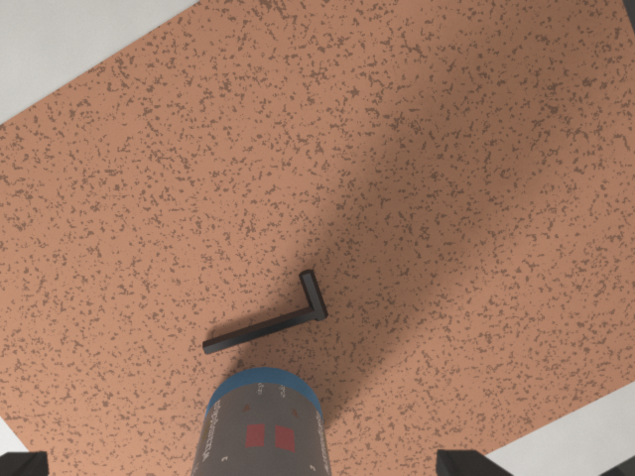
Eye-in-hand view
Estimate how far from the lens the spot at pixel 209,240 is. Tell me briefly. From the lens, the spot at pixel 209,240 is about 21.9 cm away.
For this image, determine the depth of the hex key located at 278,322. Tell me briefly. Along the camera's viewing axis, the hex key located at 278,322 is 22.5 cm out.
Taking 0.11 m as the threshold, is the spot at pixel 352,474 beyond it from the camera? Yes.
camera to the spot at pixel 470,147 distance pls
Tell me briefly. From the viewpoint of this photo, the spot at pixel 470,147 is 22.0 cm away.
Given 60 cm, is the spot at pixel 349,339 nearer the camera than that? Yes.
